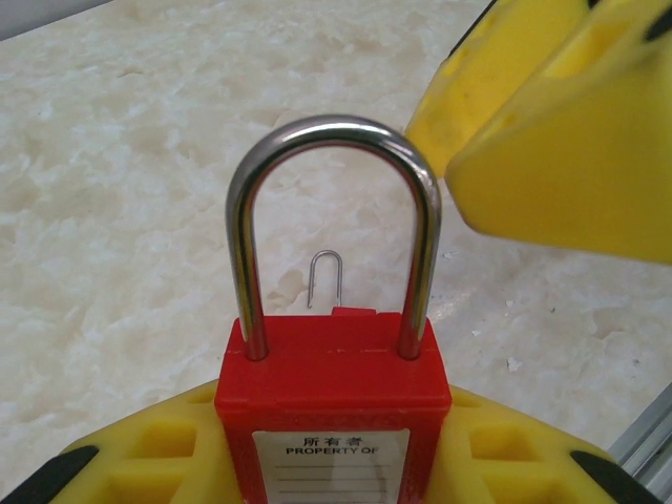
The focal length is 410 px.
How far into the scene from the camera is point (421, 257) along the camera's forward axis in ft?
0.207

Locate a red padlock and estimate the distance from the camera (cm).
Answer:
[334,394], 6.6 cm

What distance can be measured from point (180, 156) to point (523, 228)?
1.353 feet

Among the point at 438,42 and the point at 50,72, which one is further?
the point at 438,42

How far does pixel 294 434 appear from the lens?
68 mm

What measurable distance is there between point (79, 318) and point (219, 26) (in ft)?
1.214

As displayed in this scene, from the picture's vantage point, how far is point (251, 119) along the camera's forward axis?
450 mm

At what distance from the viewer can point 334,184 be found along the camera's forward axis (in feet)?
1.404

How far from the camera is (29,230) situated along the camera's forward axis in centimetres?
38.3

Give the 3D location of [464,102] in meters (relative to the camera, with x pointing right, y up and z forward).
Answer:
(0.037, 0.042, 0.112)

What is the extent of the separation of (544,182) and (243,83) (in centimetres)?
46.3

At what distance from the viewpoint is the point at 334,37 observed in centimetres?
50.5

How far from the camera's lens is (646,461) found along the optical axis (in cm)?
35.1

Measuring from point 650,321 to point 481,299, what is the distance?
17.1 cm

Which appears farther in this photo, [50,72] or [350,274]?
[50,72]

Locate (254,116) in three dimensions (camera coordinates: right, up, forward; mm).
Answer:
(-81, 153, 451)

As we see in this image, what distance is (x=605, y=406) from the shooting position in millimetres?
367
